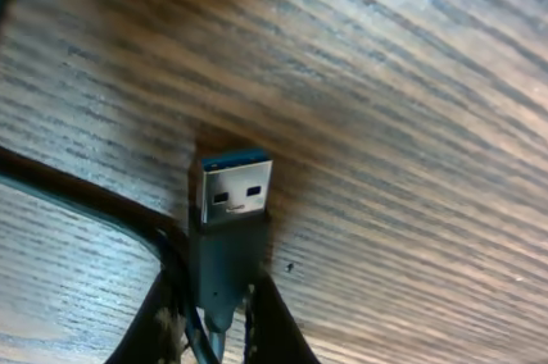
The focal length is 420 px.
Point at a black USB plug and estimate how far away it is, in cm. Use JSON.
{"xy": [229, 213], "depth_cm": 7.7}
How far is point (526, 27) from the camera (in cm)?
6.1
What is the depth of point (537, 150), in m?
0.073
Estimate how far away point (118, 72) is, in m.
0.067
